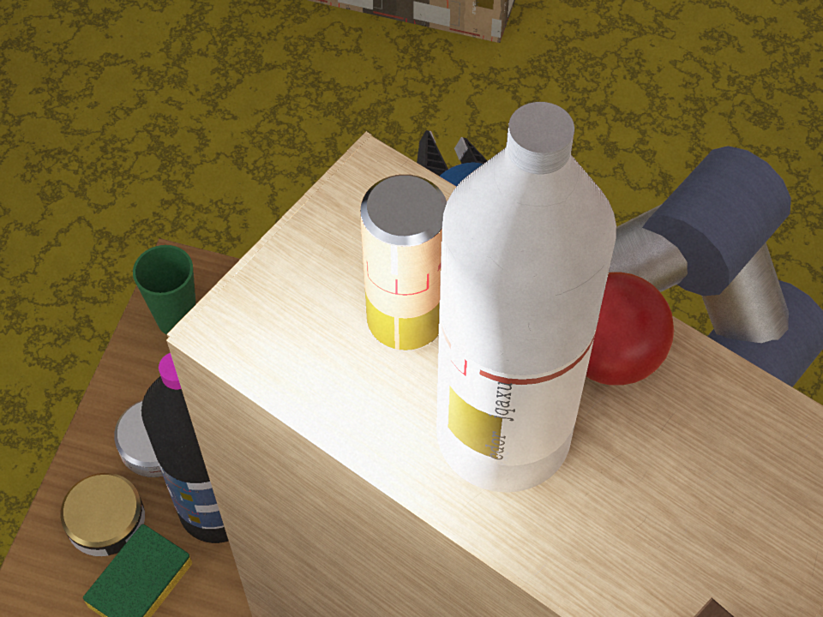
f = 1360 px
What's the distance from my viewpoint to the can at (101, 513)?
From where the picture was taken, the can at (101, 513) is about 1.44 m away.
Judging by depth only, is the bottle at (519, 304) nearer to the viewer than the ball at (630, 332)? Write 1 for yes and 0 for no.
1
How do the spot at pixel (813, 373) and the spot at pixel (142, 521) compare, which is closer to the camera?
Between the spot at pixel (813, 373) and the spot at pixel (142, 521), the lens is nearest to the spot at pixel (142, 521).
Does the camera see the cup at (165, 277) from a shorter distance than the spot at pixel (443, 33)? Write 1 for yes and 0 for no.
1
Work out how far the spot at pixel (770, 100) is from the camera's viewpoint.
From the viewpoint of this photo, the spot at pixel (770, 100) is 2.97 m away.
Estimate the distance between the camera and the spot at pixel (123, 413).
Measured from the camera, the spot at pixel (123, 413) is 1.51 m away.
does the spot at pixel (615, 147) sit further than 1 m away from the lens
Write 1 for yes and 0 for no.
1
